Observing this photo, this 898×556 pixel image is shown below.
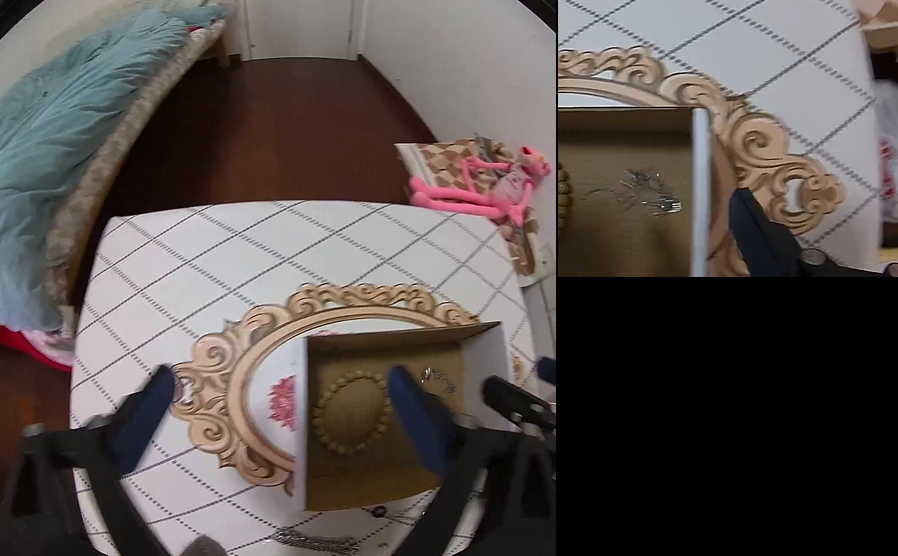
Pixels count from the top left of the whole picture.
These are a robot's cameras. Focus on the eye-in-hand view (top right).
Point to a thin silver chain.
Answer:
[652, 190]

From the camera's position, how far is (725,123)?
21.8 cm

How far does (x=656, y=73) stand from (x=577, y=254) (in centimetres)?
14.1

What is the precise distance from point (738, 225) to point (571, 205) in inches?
5.62

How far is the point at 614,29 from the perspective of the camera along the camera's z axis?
222 mm

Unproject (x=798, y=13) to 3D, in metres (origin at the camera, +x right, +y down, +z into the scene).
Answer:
(0.060, -0.095, 0.236)

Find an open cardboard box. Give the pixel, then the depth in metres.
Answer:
(700, 203), 0.140 metres

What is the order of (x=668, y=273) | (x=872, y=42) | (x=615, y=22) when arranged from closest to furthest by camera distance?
(x=668, y=273)
(x=615, y=22)
(x=872, y=42)

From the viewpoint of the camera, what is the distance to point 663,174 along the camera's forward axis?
0.207 meters

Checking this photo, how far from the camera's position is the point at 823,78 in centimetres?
22.9

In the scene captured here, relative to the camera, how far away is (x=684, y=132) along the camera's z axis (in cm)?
19.9

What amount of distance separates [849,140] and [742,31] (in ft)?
0.368

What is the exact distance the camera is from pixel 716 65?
0.224 meters

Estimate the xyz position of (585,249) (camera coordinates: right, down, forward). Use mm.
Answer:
(-93, 79, 195)

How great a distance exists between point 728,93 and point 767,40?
0.169ft

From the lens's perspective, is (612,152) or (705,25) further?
(705,25)

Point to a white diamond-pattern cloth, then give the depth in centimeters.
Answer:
(667, 2), 22.9 centimeters

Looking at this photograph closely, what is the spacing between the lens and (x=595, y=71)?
216mm

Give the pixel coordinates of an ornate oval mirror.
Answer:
(765,151)

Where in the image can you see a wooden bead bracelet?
(558,172)

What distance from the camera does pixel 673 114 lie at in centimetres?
15.6

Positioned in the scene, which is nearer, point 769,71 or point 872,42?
point 769,71
